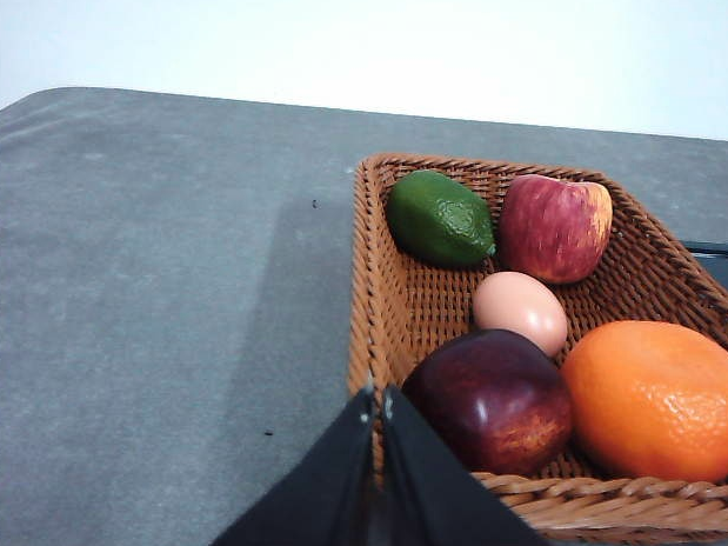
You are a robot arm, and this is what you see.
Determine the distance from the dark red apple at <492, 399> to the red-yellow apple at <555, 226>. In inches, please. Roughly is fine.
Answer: Around 7 in
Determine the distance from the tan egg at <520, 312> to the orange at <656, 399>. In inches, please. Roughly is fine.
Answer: Around 3 in
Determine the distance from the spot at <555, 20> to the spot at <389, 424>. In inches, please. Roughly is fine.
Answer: Around 27 in
